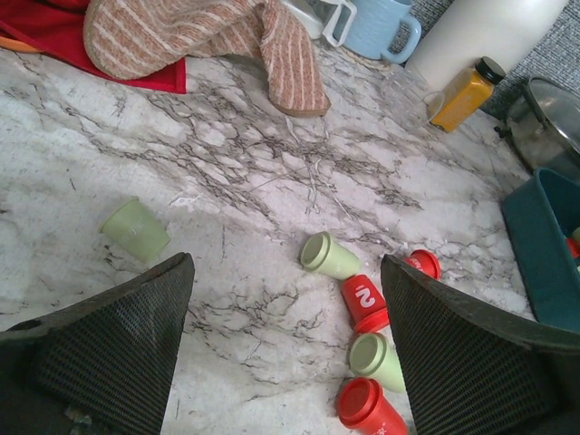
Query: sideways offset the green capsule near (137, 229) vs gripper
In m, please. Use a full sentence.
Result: Seen from the wrist camera, the green capsule near (137, 229) is offset from the fingertips by 0.09 m to the left.
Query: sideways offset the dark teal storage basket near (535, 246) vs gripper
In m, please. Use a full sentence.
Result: Seen from the wrist camera, the dark teal storage basket near (535, 246) is offset from the fingertips by 0.30 m to the right.
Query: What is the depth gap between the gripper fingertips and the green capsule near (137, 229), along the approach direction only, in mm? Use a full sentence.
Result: Looking down the gripper's axis, the fingertips are behind the green capsule near (137, 229) by 58 mm.
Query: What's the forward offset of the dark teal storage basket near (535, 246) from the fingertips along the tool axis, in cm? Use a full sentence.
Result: In the pointing direction, the distance still to close between the jaws and the dark teal storage basket near (535, 246) is 16 cm.
